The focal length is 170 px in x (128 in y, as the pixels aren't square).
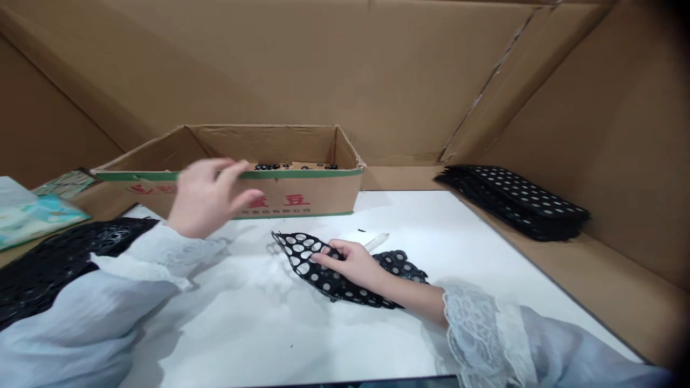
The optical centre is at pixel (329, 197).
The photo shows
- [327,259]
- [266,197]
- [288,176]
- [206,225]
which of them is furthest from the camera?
[266,197]

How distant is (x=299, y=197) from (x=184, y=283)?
8.31 inches

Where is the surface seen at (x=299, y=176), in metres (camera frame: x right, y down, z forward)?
(-0.048, -0.045, 0.271)

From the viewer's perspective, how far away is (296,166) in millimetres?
555

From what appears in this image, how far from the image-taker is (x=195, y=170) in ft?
0.694

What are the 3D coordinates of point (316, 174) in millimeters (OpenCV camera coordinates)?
(-21, -49, 272)

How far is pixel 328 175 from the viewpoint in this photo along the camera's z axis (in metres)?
0.274

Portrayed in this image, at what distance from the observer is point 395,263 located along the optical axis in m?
0.289

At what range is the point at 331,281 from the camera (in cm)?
23.8

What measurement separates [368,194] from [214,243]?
0.369m

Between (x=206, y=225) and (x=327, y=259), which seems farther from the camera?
(x=327, y=259)

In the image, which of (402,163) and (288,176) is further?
(402,163)

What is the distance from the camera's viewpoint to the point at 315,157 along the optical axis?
1.936 ft

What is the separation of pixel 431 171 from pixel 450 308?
1.738ft

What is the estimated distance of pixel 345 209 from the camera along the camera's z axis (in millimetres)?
389

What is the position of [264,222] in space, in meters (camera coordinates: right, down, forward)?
(-0.146, 0.074, 0.377)

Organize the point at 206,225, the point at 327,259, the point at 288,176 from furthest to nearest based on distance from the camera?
the point at 288,176
the point at 327,259
the point at 206,225

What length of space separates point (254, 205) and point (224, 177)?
0.439ft

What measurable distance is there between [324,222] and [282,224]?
0.304 ft

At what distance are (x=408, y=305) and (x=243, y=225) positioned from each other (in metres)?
0.340

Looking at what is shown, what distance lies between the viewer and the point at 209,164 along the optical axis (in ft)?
0.715

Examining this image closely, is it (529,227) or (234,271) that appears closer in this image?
(234,271)

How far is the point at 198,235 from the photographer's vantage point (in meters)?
0.205
